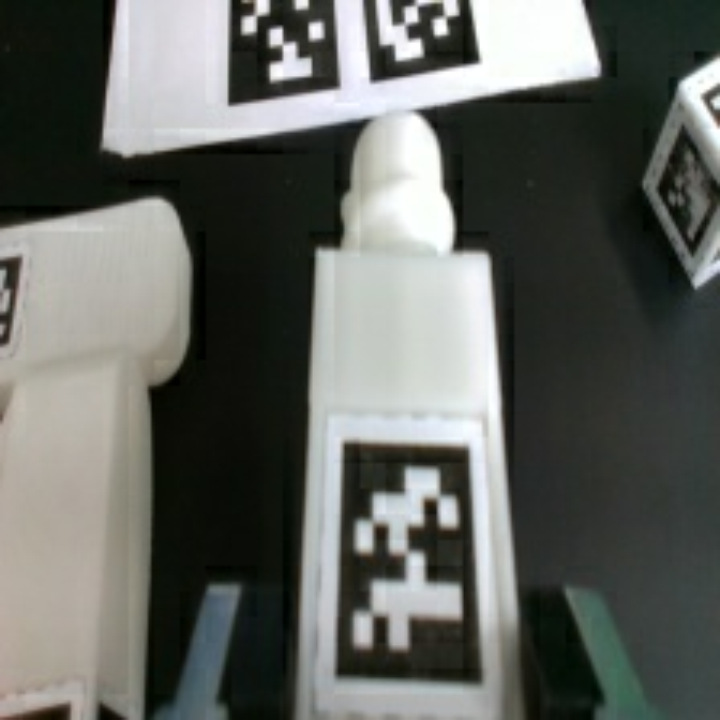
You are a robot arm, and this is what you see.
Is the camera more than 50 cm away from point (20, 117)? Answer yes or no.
no
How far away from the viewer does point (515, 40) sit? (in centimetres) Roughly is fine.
22
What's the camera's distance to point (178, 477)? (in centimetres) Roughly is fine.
17
